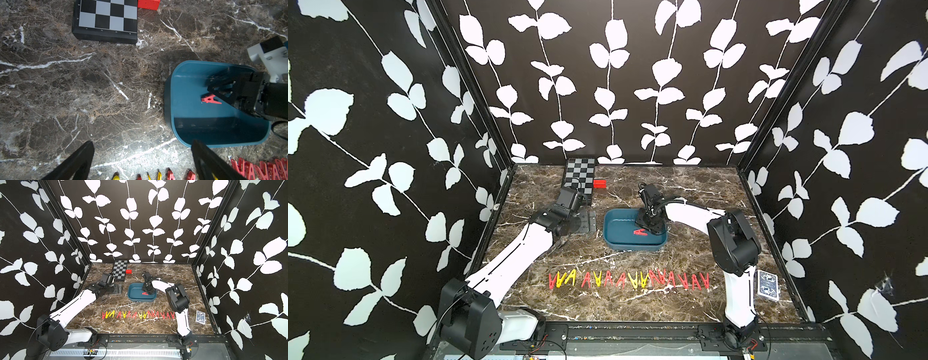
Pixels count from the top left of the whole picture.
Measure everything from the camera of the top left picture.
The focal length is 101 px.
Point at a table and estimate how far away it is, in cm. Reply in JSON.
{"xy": [109, 93], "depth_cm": 24.1}
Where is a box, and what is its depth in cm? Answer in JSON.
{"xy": [187, 74], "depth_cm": 27.4}
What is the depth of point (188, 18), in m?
0.31
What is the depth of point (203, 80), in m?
0.28
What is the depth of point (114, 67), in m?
0.25
